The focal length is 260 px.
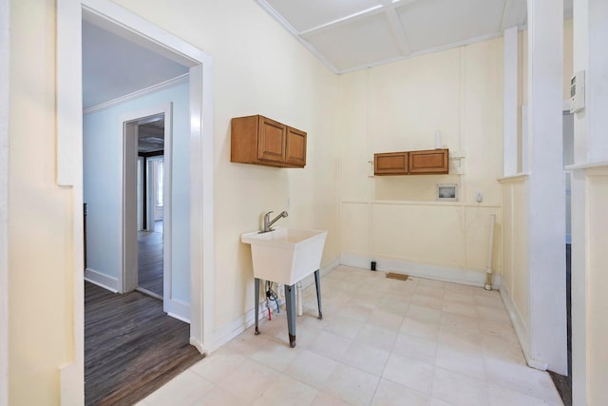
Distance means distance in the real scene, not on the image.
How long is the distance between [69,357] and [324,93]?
365 cm

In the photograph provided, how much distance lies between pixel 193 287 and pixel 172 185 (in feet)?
3.97

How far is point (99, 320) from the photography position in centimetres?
247

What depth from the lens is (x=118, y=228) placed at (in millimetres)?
3215

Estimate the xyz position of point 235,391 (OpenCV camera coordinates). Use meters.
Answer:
(-0.42, 1.15, 1.59)

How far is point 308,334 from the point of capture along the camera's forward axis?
2.21 m

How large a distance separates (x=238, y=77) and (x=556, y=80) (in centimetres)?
232

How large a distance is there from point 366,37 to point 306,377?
355 cm

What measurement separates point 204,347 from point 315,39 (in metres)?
3.42

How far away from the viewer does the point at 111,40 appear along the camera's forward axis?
2107 mm

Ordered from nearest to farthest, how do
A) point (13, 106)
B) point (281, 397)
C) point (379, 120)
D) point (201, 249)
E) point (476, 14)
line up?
point (13, 106) → point (281, 397) → point (201, 249) → point (476, 14) → point (379, 120)

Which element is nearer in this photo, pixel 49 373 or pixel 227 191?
pixel 49 373

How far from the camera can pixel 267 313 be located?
2.54 m

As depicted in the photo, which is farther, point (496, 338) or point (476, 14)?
point (476, 14)

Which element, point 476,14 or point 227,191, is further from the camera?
point 476,14

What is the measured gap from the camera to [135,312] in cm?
266

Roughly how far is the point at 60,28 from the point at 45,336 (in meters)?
1.43

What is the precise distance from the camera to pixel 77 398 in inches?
51.3

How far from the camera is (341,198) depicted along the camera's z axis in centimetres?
416

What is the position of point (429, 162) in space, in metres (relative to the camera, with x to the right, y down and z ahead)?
(1.59, -0.52, 3.29)

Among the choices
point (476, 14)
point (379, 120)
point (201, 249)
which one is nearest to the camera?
point (201, 249)

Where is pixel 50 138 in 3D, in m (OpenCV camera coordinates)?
(-1.18, -0.30, 1.22)

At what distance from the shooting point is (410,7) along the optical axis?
2625 millimetres
